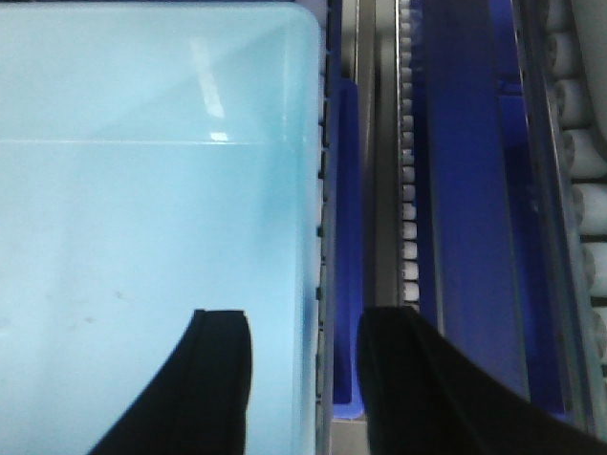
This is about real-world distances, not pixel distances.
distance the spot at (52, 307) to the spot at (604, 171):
0.308 m.
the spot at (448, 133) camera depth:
0.280 m.
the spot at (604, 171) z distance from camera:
0.267 m.
